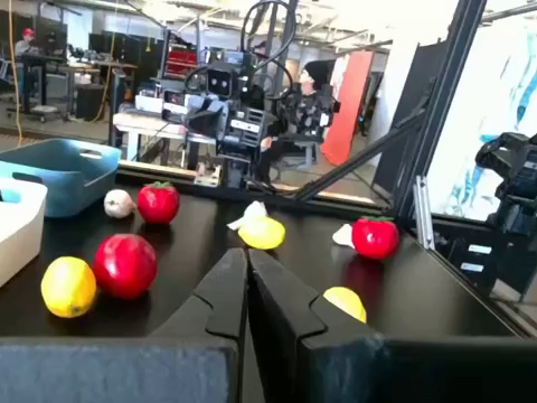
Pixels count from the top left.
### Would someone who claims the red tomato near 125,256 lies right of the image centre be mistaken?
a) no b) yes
b)

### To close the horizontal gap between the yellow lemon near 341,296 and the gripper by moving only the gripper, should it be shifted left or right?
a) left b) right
b)

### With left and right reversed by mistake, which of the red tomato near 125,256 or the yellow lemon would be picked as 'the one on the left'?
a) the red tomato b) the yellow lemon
b)

